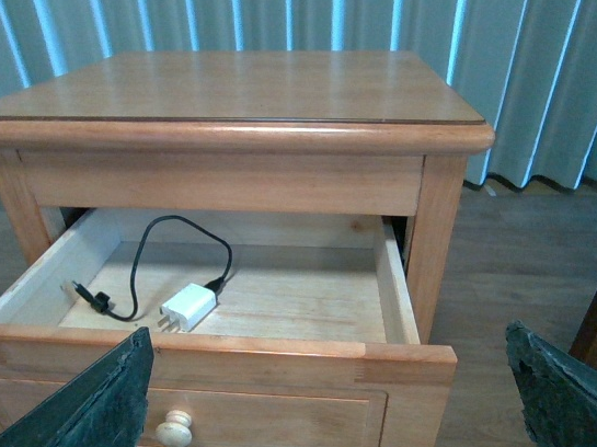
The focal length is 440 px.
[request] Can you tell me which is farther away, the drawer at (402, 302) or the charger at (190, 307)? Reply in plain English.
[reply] The charger is further.
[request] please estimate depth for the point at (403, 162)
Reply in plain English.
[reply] 38.4 centimeters or so.
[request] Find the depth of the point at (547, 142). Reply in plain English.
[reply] The depth is 144.5 centimeters.
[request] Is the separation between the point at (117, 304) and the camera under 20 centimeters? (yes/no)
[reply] No.
